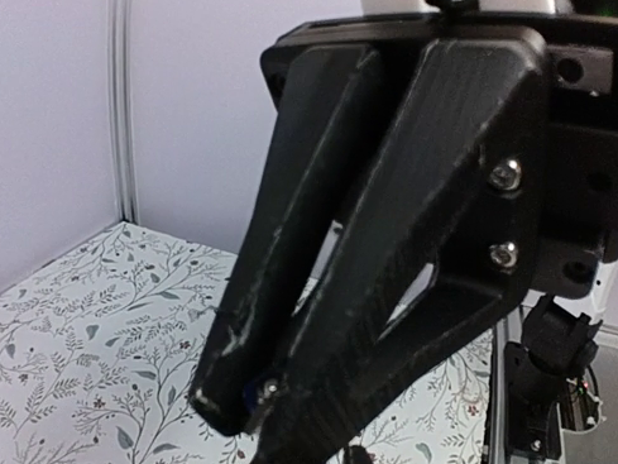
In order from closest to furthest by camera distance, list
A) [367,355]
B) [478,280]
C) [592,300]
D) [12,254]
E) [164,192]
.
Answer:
[367,355] < [478,280] < [592,300] < [12,254] < [164,192]

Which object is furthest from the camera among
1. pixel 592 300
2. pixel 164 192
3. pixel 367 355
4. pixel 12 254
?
pixel 164 192

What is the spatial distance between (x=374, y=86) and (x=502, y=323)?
62.1cm

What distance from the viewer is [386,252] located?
2.38 inches

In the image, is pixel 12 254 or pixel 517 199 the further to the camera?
pixel 12 254

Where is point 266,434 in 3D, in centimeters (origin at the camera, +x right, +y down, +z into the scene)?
(-0.6, 2.9, 5.8)

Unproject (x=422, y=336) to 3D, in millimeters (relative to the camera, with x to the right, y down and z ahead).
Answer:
(22, 21, 81)

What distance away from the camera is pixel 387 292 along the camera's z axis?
2.40 inches

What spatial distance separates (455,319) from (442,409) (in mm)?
433

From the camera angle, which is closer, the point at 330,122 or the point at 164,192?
the point at 330,122

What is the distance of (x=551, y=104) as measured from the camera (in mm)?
82

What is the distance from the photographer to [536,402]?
441 millimetres

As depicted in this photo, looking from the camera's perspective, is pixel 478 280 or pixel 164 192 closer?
pixel 478 280

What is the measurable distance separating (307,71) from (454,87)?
1.35 inches

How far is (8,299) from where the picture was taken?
21.62 inches

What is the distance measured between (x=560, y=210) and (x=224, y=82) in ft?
2.19

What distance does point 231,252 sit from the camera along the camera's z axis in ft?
2.67

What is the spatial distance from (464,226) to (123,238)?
76.0 cm

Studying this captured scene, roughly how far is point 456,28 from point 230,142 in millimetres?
672

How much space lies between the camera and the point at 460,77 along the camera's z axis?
0.07 meters

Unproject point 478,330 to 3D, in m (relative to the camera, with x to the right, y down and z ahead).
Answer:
(0.037, 0.022, 0.088)

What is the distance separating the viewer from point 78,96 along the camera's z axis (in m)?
0.66

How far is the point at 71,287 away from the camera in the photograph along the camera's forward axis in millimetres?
596
